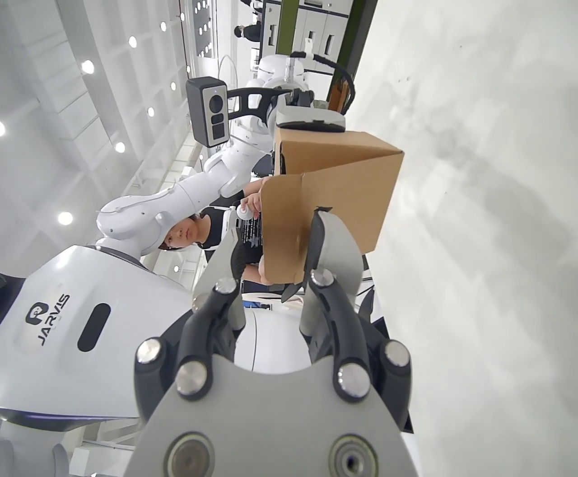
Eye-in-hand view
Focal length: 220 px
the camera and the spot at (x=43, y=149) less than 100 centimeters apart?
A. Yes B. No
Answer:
B
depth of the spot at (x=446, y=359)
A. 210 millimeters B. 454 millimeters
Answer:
A
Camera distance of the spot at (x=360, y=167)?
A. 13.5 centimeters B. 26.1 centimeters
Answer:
A
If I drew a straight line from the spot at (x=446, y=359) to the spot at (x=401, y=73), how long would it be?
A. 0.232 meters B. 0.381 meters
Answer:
B
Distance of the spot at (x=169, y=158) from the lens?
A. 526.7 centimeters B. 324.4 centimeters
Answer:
A
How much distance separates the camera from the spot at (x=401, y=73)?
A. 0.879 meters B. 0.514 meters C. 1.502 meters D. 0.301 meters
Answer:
D
